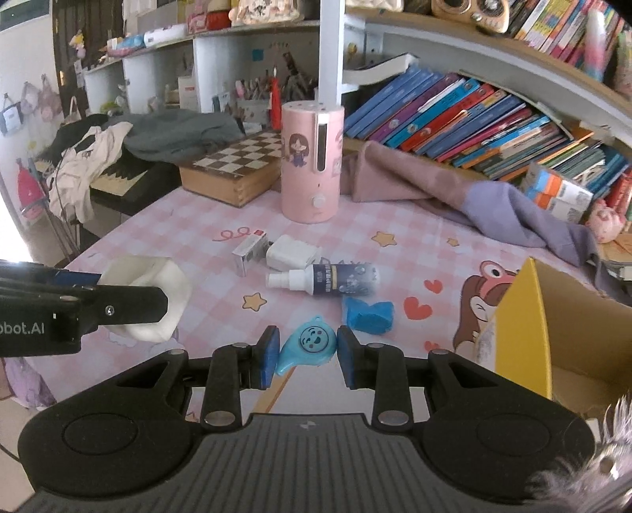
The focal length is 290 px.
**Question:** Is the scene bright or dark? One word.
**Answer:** Bright

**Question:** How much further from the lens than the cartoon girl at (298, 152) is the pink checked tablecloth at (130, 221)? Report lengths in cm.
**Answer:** 7.1 centimetres

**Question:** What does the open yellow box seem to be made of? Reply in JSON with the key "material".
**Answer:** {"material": "cardboard"}

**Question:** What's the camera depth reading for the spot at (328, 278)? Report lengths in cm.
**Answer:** 29.8 centimetres

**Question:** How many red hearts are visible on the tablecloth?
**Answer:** There are three red hearts visible.

